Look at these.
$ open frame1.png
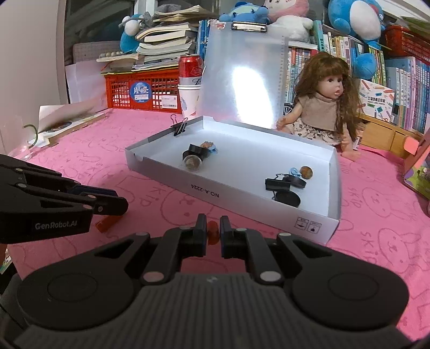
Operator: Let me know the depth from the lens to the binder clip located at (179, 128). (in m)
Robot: 0.386m
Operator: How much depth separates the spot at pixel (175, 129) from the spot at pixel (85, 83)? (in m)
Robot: 0.199m
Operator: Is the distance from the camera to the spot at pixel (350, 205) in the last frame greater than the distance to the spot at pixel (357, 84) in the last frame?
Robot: no
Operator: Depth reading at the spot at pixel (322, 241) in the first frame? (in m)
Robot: 0.182m
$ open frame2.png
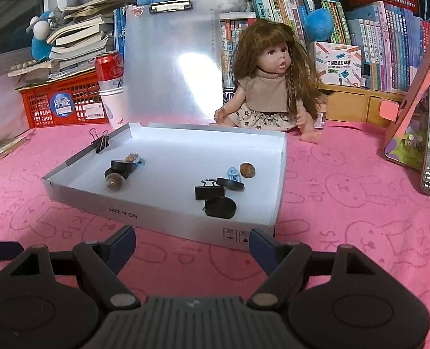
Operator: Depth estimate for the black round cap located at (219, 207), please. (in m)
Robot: 0.261m
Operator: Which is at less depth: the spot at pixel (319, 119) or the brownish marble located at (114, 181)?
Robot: the brownish marble located at (114, 181)
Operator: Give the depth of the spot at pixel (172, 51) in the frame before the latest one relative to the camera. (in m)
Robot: 0.517m
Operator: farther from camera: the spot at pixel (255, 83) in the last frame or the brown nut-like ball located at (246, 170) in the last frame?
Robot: the spot at pixel (255, 83) in the last frame
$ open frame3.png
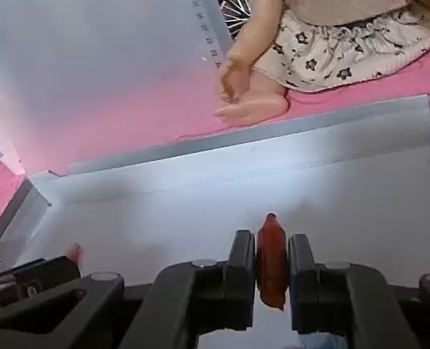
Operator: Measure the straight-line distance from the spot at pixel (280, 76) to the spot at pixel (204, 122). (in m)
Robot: 0.069m
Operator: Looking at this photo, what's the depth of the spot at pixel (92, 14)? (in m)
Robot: 0.367m
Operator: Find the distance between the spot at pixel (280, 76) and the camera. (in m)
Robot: 0.332m
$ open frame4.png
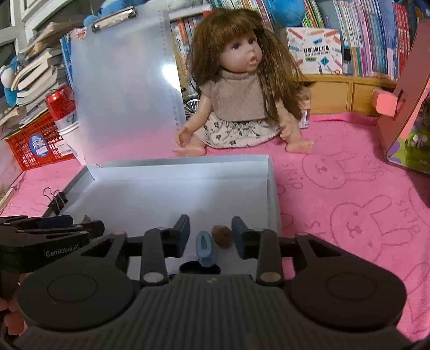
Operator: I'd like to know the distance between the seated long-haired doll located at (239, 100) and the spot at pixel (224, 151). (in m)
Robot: 0.085m
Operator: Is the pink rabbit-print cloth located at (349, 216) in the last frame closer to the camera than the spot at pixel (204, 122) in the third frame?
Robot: yes
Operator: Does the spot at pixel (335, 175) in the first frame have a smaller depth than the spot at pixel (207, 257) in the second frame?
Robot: no
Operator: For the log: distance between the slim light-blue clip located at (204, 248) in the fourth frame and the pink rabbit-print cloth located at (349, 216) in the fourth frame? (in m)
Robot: 0.158m
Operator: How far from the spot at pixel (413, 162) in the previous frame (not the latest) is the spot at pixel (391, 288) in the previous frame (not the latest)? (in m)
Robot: 0.168m
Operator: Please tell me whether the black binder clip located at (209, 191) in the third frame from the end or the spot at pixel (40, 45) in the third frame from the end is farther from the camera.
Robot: the spot at pixel (40, 45) in the third frame from the end
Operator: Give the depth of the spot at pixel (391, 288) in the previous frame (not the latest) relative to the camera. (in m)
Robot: 0.083m
